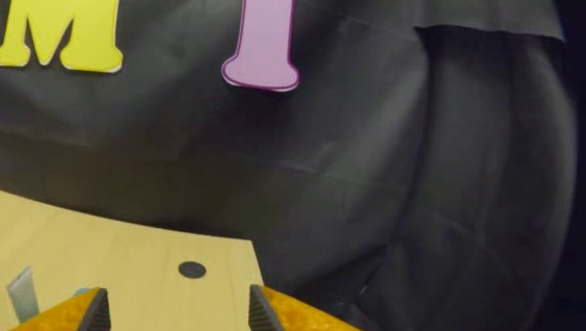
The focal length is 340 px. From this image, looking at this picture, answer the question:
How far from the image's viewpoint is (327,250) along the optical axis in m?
0.85

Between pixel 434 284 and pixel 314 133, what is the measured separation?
1.707 ft

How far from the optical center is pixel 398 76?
76.4cm

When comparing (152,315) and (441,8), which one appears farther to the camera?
(441,8)

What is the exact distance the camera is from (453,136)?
774 mm

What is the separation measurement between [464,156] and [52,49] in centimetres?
96.3

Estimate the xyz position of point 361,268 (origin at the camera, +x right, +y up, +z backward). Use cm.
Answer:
(20.5, -31.0, -90.4)

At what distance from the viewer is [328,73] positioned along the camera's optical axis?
0.71 m

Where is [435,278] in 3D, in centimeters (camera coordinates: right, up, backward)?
(38.4, -30.3, -76.8)

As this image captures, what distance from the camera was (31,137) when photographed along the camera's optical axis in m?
0.60

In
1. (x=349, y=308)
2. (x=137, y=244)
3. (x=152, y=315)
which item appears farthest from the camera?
(x=349, y=308)

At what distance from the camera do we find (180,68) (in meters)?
0.62

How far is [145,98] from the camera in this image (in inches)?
24.55

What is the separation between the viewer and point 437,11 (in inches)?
28.60

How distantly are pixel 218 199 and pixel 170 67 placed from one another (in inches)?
13.28

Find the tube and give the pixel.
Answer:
(23, 296)

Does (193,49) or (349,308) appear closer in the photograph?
(193,49)

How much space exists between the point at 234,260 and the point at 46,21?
2.388 ft
